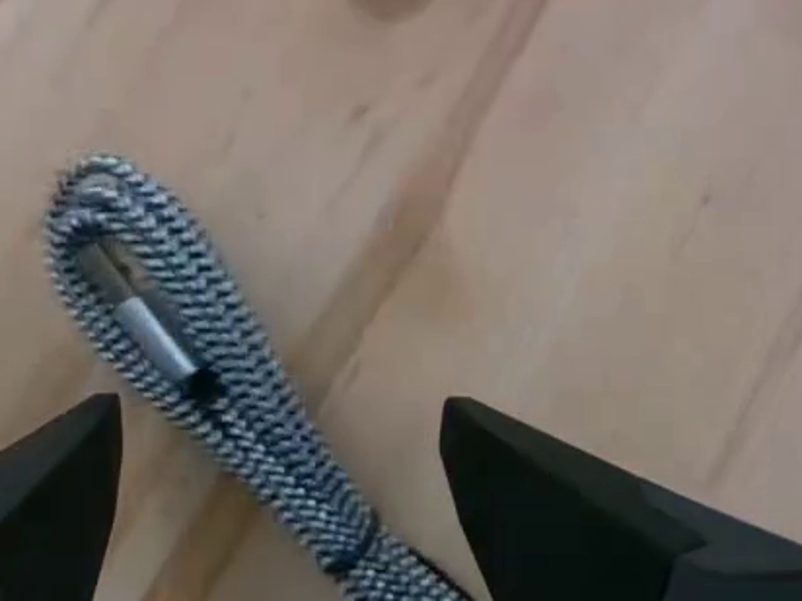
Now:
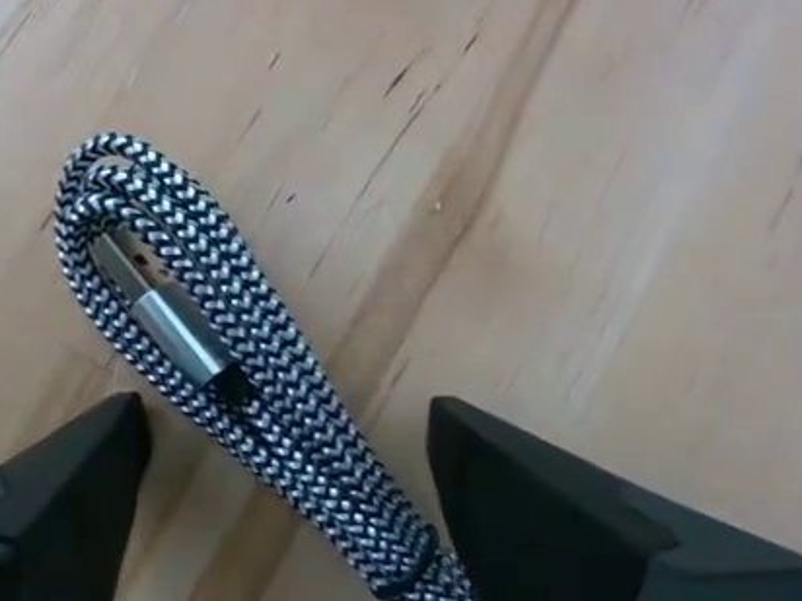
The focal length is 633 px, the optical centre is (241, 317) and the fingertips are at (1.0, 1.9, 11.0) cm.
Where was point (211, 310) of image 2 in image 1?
[187, 316]
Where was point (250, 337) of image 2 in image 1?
[221, 341]
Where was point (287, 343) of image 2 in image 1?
[254, 347]
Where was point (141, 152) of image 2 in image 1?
[129, 173]
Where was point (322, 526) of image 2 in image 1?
[279, 510]
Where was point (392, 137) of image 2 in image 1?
[353, 163]
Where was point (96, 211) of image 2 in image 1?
[87, 224]
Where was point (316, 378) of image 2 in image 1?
[278, 379]
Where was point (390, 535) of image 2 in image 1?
[339, 518]
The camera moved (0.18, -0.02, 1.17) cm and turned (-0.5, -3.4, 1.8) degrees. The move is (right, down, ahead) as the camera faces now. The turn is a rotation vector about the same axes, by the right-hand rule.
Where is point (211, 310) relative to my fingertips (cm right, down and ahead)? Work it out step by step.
Same point in image 1: (187, 316)
Lens distortion: small
Corrected for the turn = (187, 316) rotated by (0.5, 3.4, -1.8) degrees = (225, 312)
Disparity in x = 225 - 211 = 14 px
Pixels from centre = 225 - 241 = -16 px
Depth = (focal length * move right - pixels from centre * move ahead) / disparity = (633 * 0.18 - (-16) * 1.17) / 14 = (113.94 - (-18.72)) / 14 = 132.66 / 14 = 9.5 cm
Right of the camera = (x - centre x) * depth / focal length = (211 - 241) * 9.5 / 633 = -0.5 cm
Down from the camera = (y - centre y) * depth / focal length = (310 - 317) * 9.5 / 633 = -0.1 cm
From the fingertips = (right, down, depth) - fingertips = (-0.5, -0.1, 9.5) - (1.0, 1.9, 11.0) = (-1.5, -2.0, -1.5) cm
Would closing now pinch that exact spot? no
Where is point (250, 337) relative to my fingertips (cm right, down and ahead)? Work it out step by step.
Same point in image 1: (221, 341)
Lens distortion: small
Corrected for the turn = (221, 341) rotated by (0.5, 3.4, -1.8) degrees = (259, 335)
Disparity in x = 259 - 250 = 9 px, too small to triangulate
Depth ~ 9.1 cm
Right of the camera = (x - centre x) * depth / focal length = (250 - 241) * 9.1 / 633 = 0.1 cm
Down from the camera = (y - centre y) * depth / focal length = (337 - 317) * 9.1 / 633 = 0.3 cm
From the fingertips = (right, down, depth) - fingertips = (0.1, 0.3, 9.1) - (1.0, 1.9, 11.0) = (-0.9, -1.6, -1.9) cm
Would closing now pinch that exact spot? no
